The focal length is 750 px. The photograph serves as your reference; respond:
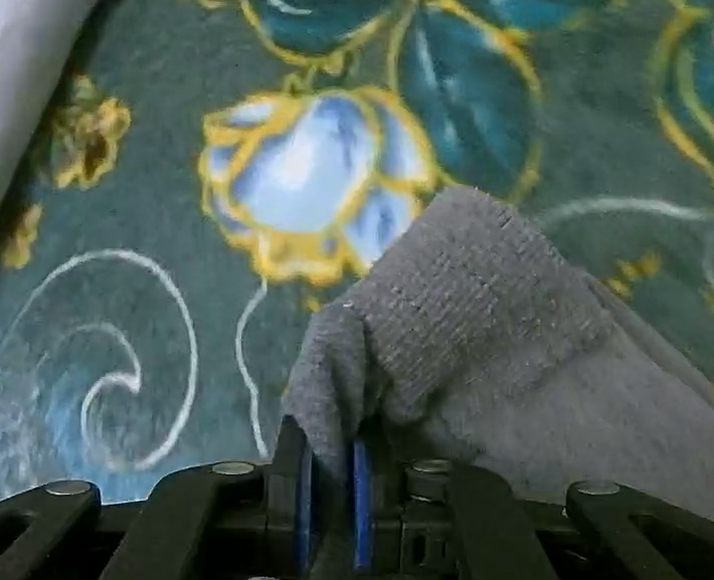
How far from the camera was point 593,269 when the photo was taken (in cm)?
20.2

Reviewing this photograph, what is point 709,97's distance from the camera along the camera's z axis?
0.19 m

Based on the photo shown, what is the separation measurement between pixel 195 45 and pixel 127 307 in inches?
3.96

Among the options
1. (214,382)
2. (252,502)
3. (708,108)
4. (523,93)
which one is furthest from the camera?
(214,382)

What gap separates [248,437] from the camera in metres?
0.25

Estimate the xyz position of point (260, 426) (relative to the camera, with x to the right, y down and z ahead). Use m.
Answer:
(-0.031, 0.045, 0.244)

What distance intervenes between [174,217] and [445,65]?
11.0 centimetres

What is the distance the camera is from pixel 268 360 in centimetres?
24.4

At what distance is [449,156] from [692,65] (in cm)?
7.7

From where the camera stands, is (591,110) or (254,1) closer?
(591,110)

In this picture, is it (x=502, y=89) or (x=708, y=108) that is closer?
(x=708, y=108)

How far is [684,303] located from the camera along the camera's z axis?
0.19 metres

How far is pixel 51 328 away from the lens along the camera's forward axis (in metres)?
0.29

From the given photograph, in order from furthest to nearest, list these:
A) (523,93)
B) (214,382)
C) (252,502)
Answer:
(214,382), (523,93), (252,502)

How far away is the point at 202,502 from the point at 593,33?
0.18 meters

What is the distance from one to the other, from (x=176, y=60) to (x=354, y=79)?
76 mm

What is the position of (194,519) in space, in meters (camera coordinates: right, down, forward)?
(-0.019, 0.027, 0.083)

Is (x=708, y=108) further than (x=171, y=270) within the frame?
No

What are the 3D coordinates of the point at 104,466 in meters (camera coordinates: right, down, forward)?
(-0.096, 0.069, 0.272)

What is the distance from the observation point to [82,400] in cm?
27.8

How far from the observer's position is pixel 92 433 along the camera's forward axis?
275mm

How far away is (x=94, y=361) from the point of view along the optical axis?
0.28 metres

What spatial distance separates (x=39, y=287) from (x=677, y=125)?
244 mm
